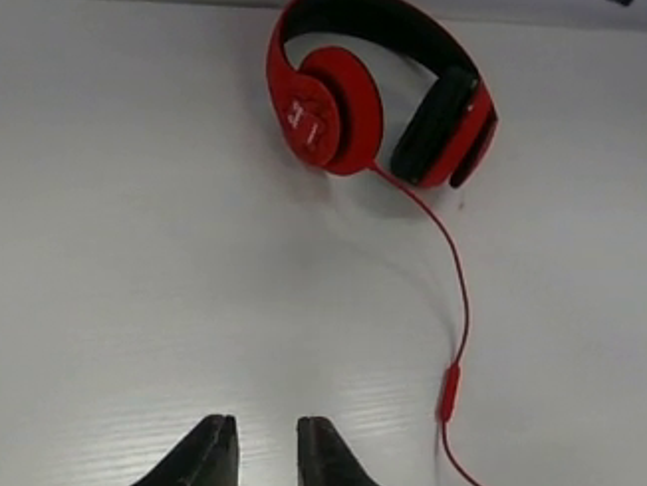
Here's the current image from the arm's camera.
The distance from the camera to the point at (185, 215) is 52 centimeters.
Comparing the point at (453, 14) with the point at (620, 304), the nearer to the camera is the point at (620, 304).
From the viewpoint of this photo, the point at (433, 185) is 57 centimeters away.
The range from the camera to the point at (505, 169) is 65 centimeters.
Measured from the camera, the point at (592, 318) is 60 centimeters away.
